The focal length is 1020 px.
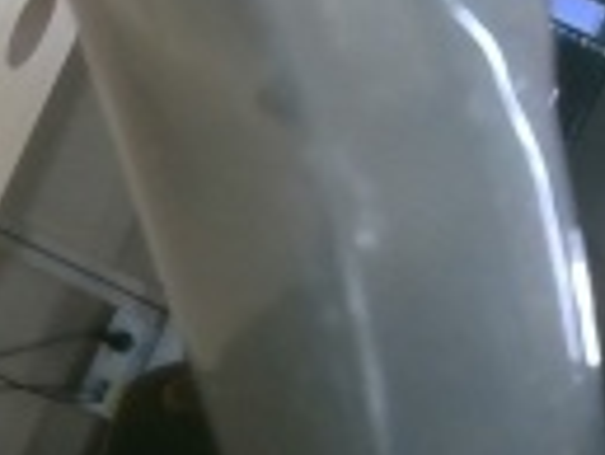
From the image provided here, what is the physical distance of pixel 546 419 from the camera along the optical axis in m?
0.067

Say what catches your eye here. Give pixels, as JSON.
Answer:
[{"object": "bag", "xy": [344, 114]}]

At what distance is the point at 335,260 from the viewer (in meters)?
0.064

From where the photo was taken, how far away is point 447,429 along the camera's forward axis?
0.214 ft

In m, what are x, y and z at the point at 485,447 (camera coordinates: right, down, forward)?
(0.012, 0.014, 0.066)

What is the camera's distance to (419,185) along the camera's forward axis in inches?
2.53

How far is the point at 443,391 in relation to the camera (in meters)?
0.065

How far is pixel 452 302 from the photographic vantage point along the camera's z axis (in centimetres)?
6.5

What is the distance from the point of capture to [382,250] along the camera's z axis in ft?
0.211

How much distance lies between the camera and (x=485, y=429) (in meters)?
0.066
